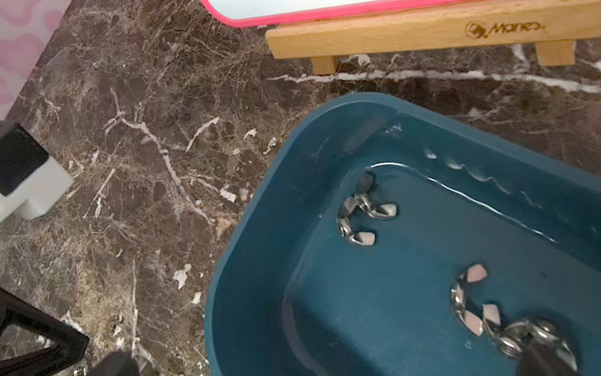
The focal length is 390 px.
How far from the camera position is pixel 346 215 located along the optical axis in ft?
0.836

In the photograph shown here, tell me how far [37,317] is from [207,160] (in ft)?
0.506

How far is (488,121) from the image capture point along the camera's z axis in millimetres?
234

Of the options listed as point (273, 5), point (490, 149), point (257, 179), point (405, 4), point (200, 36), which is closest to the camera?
point (490, 149)

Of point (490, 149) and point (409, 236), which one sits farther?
point (409, 236)

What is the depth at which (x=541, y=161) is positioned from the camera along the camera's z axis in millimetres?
155

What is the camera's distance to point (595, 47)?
21.3 cm

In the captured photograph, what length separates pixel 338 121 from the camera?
0.723 ft

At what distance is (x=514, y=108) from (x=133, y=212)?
0.326 m

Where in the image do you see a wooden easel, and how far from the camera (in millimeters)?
(436, 29), 204 millimeters

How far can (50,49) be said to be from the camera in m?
0.542

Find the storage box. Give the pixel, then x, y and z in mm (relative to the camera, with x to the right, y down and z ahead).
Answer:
(250,285), at (-30, 53, 241)

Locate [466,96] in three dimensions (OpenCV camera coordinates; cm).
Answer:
(10.8, -5.6, 24.4)

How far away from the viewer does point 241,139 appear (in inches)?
12.95

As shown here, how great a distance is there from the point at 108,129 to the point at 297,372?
0.318 m

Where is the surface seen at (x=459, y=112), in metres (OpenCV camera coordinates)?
(0.103, -0.046, 0.244)

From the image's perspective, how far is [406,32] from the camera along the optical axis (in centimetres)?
21.2

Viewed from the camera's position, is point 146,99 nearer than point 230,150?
No

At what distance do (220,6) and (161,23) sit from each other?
184mm
